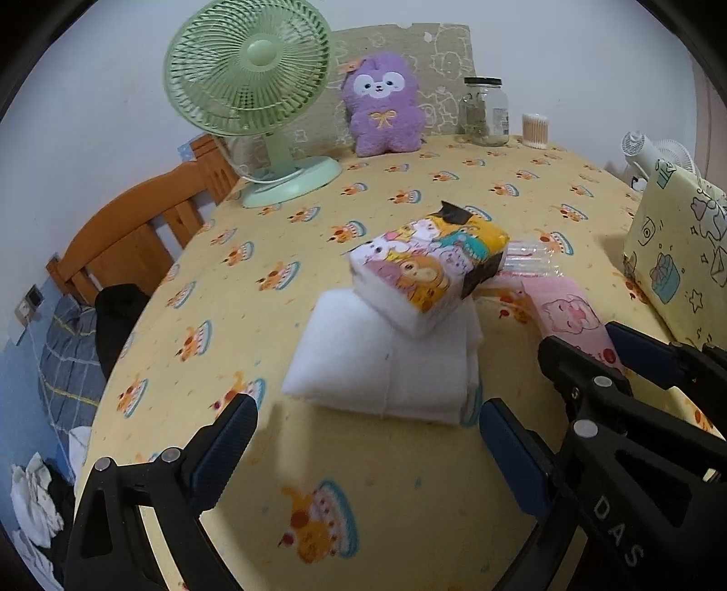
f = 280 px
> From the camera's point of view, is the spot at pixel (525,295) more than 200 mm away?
No.
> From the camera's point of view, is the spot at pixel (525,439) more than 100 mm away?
No.
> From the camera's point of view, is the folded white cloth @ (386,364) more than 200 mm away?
No.
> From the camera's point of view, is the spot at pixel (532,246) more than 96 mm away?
Yes.
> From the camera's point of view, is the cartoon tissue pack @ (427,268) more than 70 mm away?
Yes.
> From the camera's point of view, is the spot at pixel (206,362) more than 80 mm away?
Yes.
